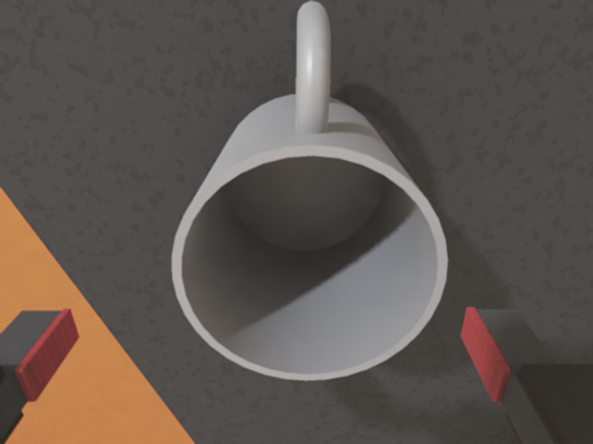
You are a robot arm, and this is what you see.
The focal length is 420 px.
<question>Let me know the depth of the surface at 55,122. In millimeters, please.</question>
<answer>206 millimeters</answer>
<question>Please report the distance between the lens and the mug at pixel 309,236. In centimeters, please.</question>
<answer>22.8 centimeters</answer>
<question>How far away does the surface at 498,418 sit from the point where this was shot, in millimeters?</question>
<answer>294 millimeters</answer>
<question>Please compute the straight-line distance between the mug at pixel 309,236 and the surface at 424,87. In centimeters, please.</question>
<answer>9.5 centimeters</answer>
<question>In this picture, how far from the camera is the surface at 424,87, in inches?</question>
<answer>7.8 inches</answer>
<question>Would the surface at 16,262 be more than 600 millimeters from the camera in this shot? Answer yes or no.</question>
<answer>Yes</answer>
